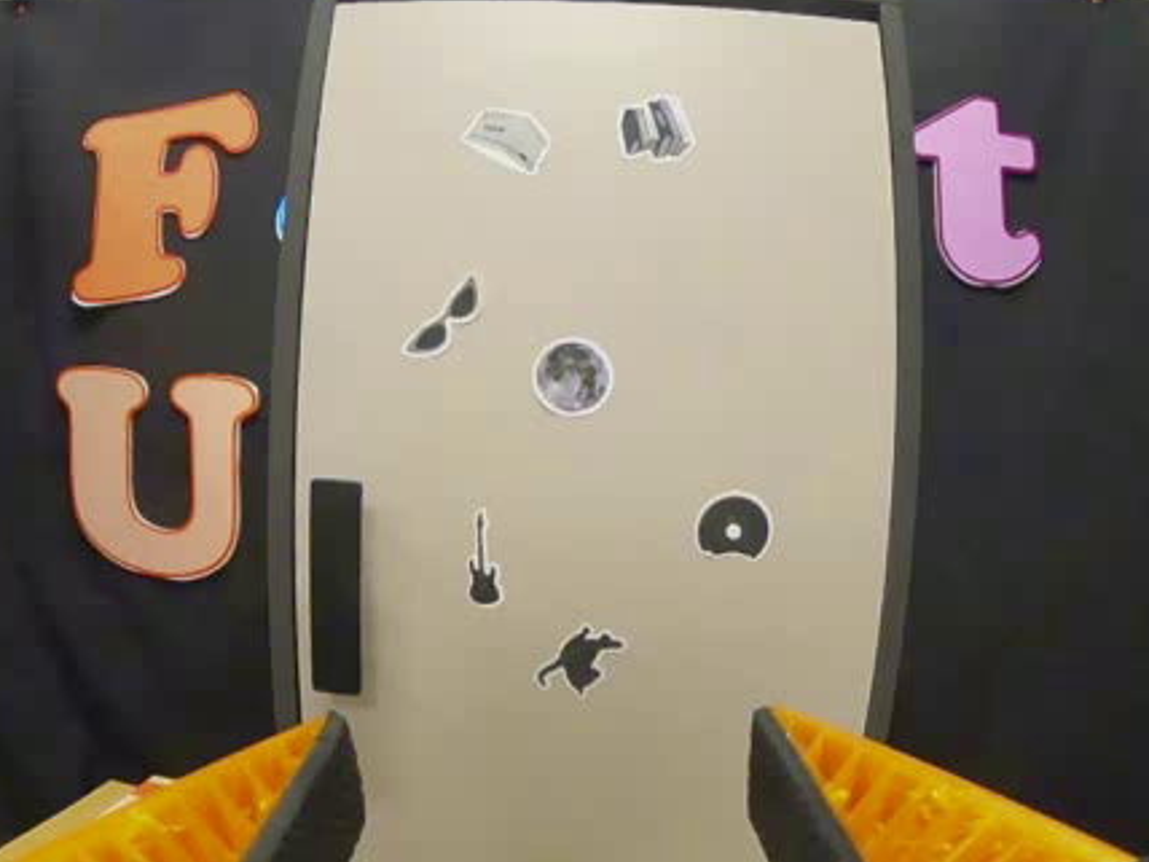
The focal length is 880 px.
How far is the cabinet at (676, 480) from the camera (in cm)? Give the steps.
True size ≈ 34.2 cm
Edge pixels: (302, 477), (912, 483)
Size in pixels = √((912 − 302)² + (483 − 477)²) = 610 px
Distance from the camera = focal length × true size ÷ size in pixels = 880 × 34.2 ÷ 610 = 49.3 cm
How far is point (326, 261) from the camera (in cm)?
48.4
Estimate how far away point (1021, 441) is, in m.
0.969
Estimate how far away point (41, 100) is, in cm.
108.9
